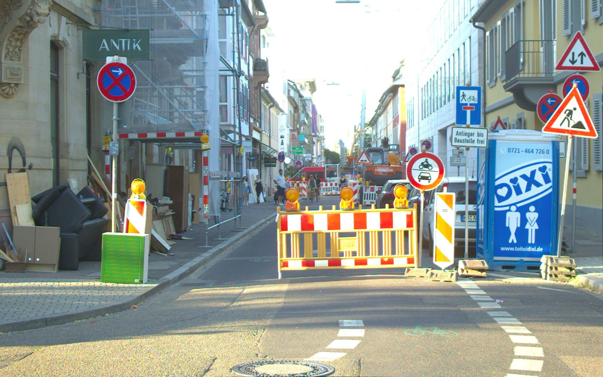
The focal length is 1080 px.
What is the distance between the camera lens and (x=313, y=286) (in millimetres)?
15428

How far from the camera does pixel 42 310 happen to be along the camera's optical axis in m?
12.1

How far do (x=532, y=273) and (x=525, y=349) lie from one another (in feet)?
25.7

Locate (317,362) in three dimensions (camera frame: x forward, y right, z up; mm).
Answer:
(8785, 151, -1444)

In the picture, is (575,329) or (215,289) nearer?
(575,329)

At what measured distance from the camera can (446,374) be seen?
830 centimetres

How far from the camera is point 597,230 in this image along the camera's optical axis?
1030 inches

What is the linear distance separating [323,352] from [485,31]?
130 ft

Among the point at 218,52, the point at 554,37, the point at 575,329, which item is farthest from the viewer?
the point at 554,37

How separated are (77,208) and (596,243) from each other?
11278 mm

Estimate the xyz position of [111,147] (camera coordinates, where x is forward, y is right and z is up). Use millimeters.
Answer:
(23452, -4100, 805)

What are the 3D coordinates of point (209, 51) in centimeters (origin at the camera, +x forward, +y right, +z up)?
(2495, -208, 308)

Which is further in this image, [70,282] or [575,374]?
[70,282]

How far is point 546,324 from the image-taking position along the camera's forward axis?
454 inches

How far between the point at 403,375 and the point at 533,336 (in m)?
2.75

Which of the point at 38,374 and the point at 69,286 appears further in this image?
the point at 69,286

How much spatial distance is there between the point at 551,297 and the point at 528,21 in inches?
927

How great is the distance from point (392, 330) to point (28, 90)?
9.01 metres

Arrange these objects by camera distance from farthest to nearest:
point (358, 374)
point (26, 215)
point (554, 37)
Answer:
point (554, 37), point (26, 215), point (358, 374)

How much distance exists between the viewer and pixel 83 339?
10.4 meters

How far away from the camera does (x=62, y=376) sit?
325 inches

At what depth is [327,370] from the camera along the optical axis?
8.41 meters

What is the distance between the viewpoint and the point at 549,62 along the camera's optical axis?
1302 inches
